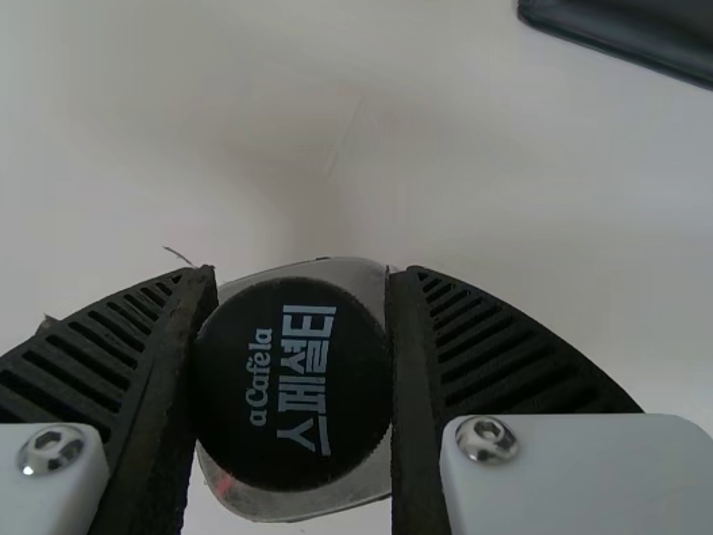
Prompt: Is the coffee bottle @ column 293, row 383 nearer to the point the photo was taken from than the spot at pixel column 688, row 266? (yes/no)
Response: yes

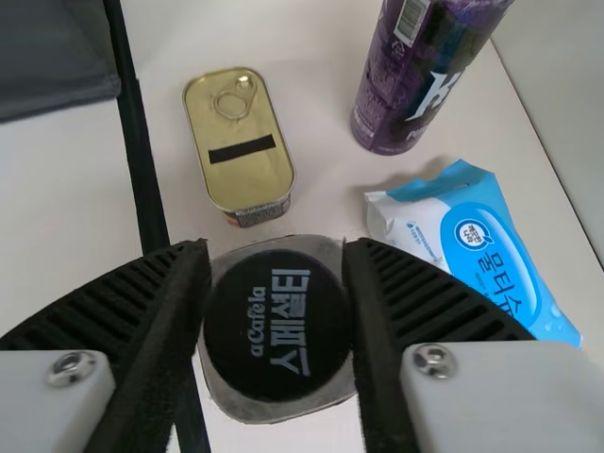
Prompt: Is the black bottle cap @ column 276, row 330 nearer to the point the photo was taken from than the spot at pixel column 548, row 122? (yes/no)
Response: yes

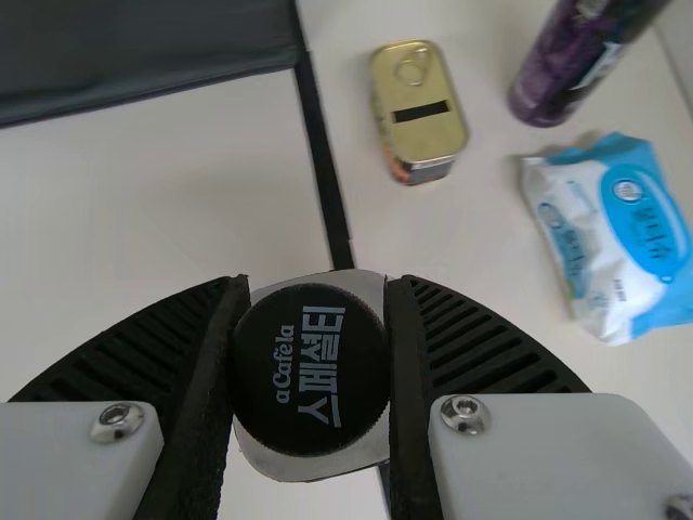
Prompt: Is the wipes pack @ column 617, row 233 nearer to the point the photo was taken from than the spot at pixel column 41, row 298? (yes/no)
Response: yes

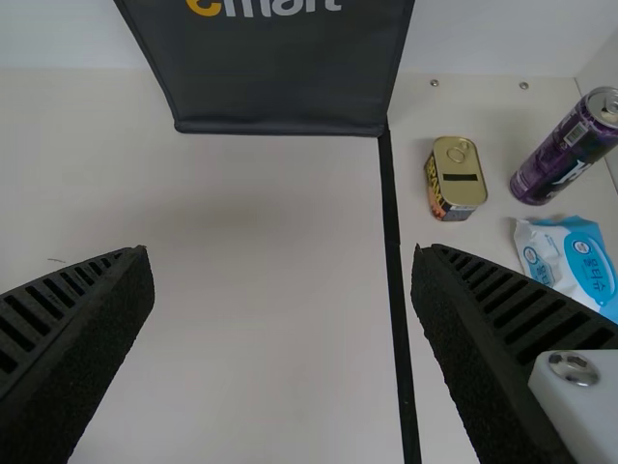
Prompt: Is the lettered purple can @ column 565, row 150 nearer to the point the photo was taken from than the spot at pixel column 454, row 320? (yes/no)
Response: no

